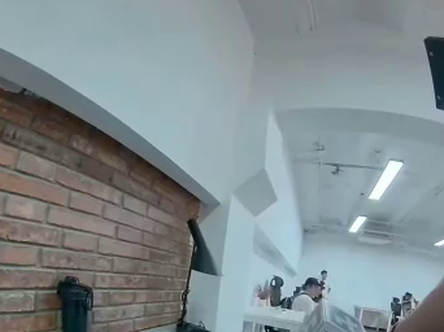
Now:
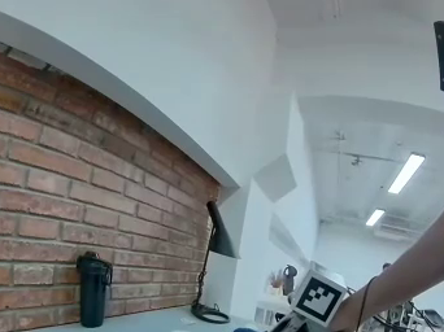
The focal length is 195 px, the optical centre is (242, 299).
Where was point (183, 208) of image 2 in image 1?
[164, 227]
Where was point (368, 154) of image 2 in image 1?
[347, 163]
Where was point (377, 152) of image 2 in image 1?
[356, 160]
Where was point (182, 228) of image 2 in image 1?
[163, 247]
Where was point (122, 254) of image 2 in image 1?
[103, 277]
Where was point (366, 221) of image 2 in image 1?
[349, 228]
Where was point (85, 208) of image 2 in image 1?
[63, 232]
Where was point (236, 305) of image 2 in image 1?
[222, 322]
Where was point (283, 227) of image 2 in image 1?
[267, 239]
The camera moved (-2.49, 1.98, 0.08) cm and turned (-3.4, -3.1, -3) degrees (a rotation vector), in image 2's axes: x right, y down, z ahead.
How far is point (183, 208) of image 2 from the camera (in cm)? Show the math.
In image 1: (164, 227)
Lens distortion: too large to triangulate
Depth by eye ≈ 81.4 cm
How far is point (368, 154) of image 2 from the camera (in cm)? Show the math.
In image 1: (347, 163)
Lens distortion: too large to triangulate
Depth by eye ≈ 239.1 cm
